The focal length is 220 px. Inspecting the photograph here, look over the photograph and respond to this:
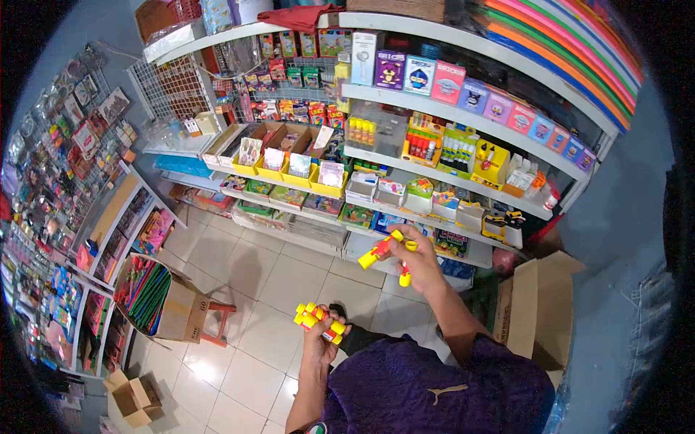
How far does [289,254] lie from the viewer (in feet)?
5.327

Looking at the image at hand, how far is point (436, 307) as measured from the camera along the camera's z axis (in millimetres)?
375

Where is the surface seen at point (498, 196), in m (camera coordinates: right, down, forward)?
(0.584, -0.091, 0.669)

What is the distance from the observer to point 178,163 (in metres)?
1.353

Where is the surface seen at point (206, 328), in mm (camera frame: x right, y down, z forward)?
(-953, 768, 1247)

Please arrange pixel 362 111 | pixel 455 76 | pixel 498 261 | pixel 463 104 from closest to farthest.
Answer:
pixel 455 76
pixel 463 104
pixel 362 111
pixel 498 261

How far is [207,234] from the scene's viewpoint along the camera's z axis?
173.4cm

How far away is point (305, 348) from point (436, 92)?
720 mm

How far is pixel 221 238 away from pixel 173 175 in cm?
79.9

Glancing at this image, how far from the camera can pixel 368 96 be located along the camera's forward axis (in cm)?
56.6

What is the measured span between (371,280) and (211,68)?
1.868m

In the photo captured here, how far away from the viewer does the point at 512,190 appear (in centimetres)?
63.2

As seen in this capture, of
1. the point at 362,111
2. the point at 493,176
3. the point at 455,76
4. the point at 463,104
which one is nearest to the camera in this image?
the point at 455,76

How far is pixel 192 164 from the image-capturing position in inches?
50.75

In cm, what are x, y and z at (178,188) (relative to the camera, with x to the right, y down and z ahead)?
(-158.9, -31.5, 175.0)

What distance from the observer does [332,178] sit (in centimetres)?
102.4

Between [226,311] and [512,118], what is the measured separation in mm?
1806

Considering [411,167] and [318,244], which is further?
[318,244]

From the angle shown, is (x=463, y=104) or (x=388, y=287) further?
(x=388, y=287)

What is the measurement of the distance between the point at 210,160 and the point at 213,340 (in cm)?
119.3

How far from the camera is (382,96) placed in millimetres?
552

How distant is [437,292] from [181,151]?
161.5cm

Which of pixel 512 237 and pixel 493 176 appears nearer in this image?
pixel 493 176
